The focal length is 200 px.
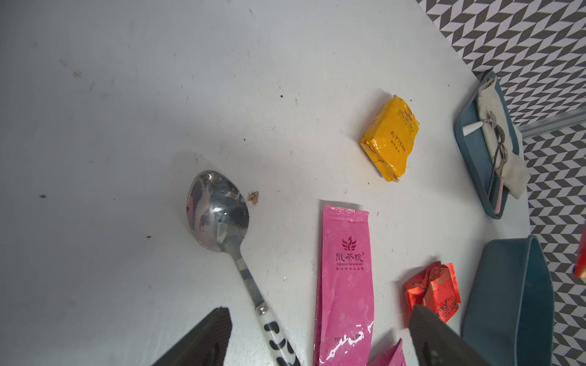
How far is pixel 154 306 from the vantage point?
0.13 metres

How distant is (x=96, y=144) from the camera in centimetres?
12.1

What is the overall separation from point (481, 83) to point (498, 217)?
281 millimetres

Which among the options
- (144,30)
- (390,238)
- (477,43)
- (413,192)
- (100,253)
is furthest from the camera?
(477,43)

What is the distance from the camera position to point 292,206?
185 millimetres

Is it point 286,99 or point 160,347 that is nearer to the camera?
point 160,347

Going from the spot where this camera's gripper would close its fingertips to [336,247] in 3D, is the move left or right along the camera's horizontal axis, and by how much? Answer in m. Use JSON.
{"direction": "right", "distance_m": 0.035}

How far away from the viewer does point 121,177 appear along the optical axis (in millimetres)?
125

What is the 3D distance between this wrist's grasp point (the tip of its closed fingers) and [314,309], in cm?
10.3

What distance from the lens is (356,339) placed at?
19.3 cm

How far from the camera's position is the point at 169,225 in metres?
0.14

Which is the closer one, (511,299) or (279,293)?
(279,293)

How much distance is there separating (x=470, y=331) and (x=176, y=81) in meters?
0.47

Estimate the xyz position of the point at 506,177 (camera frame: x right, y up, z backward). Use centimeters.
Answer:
(46.3, 2.3, -46.0)

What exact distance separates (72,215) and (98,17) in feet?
0.38

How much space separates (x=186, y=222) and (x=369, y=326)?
0.19m

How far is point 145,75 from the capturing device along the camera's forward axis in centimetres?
13.8

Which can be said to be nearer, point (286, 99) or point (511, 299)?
point (286, 99)

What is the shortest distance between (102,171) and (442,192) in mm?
414

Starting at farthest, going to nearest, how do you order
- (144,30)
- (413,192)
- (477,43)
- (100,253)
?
(477,43) → (413,192) → (144,30) → (100,253)

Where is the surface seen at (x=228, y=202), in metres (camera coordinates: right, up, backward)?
(-0.049, -0.009, -0.139)

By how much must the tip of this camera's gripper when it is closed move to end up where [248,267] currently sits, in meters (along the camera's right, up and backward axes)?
(-0.040, -0.007, -0.063)

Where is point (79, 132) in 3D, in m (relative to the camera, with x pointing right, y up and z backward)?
(-0.127, 0.030, -0.118)

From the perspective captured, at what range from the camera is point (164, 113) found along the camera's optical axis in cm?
14.1

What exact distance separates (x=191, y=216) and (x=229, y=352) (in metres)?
0.09

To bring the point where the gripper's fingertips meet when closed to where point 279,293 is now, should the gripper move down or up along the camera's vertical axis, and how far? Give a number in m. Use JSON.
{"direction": "down", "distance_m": 0.031}

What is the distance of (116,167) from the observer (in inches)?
4.88
